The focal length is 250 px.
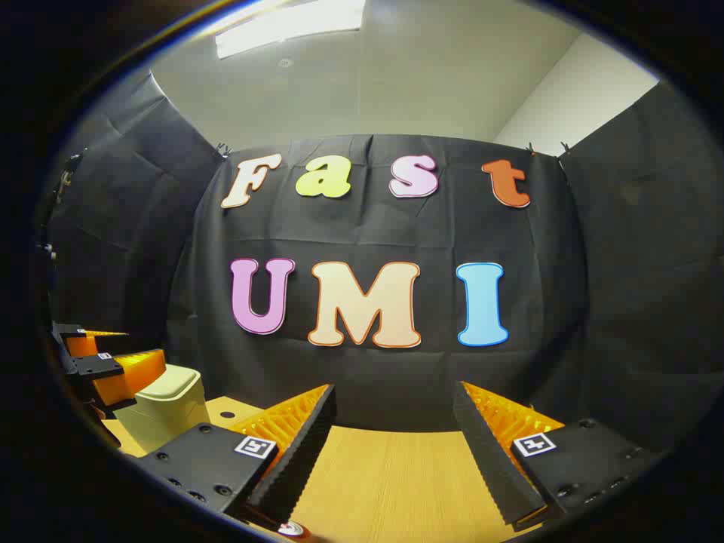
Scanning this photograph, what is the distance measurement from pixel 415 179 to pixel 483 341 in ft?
2.23

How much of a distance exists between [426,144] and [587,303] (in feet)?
3.30

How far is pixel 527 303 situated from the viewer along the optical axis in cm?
64.2

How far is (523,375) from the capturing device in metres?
0.58

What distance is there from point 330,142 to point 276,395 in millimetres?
1195

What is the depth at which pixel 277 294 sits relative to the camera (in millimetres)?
781

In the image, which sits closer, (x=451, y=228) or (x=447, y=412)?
(x=447, y=412)

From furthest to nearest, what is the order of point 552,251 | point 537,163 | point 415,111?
point 415,111
point 537,163
point 552,251

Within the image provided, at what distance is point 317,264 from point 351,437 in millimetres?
617

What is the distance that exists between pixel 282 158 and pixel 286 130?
133.9 cm

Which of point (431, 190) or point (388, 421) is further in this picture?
point (431, 190)

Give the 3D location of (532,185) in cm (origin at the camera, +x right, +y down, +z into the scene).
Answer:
(69.9, -43.9, 81.3)

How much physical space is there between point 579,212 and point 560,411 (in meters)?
0.93

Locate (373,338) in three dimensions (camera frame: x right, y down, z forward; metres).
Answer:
(0.031, 0.212, 0.679)

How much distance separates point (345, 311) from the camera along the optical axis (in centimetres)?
71.8

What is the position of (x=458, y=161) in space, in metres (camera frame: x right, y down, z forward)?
(0.386, -0.545, 0.904)

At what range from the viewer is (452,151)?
0.93m

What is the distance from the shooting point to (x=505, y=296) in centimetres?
66.3

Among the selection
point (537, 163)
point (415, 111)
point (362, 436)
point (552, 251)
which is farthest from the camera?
point (415, 111)

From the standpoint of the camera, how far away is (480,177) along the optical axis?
844 mm

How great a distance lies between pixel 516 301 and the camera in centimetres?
65.3

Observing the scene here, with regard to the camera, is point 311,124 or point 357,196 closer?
point 357,196

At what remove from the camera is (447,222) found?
2.558 feet
